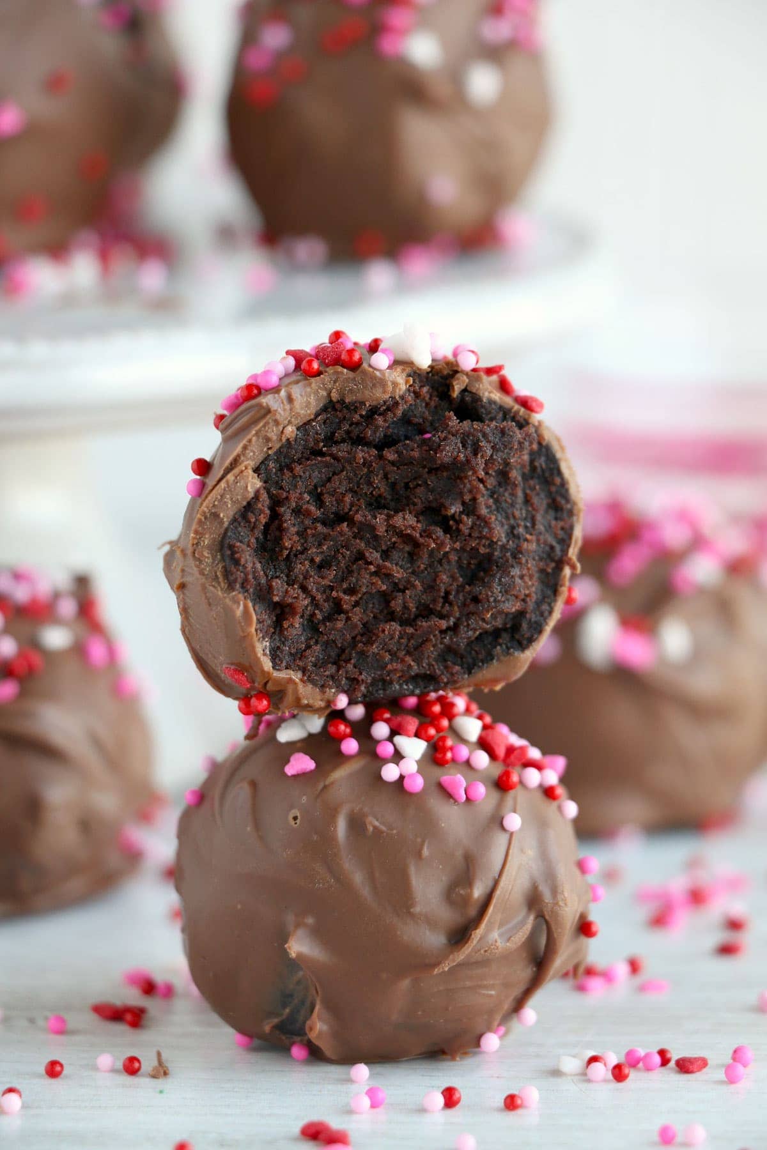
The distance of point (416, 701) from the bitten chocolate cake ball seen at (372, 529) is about 2.2 cm.
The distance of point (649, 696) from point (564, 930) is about 7.0 cm.
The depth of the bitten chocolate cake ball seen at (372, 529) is 22.8 cm.
